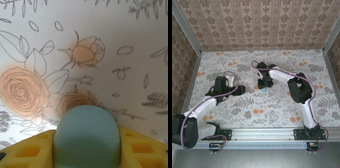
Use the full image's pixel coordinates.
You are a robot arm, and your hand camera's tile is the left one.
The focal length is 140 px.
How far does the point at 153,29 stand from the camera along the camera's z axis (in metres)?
0.069

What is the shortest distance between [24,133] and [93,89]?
71 millimetres

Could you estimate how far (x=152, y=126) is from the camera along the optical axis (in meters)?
0.088

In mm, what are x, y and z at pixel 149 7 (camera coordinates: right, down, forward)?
(32, -37, 66)

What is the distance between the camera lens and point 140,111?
8.6cm

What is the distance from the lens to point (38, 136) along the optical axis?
0.266ft

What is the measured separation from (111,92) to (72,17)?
0.049m

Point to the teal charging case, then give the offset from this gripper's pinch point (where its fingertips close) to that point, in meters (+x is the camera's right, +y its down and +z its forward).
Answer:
(86,136), offset (0.000, -0.007, -0.020)

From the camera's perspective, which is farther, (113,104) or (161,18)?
(113,104)

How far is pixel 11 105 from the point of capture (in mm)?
105

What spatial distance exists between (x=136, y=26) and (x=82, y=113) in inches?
2.20

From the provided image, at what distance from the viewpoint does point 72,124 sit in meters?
0.078

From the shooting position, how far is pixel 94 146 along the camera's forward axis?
7.3 centimetres

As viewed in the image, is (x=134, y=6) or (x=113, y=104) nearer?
(x=134, y=6)

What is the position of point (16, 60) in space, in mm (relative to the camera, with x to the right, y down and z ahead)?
(-45, -15, 91)

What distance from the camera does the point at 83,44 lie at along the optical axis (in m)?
0.078

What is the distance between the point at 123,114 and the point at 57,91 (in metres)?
0.046
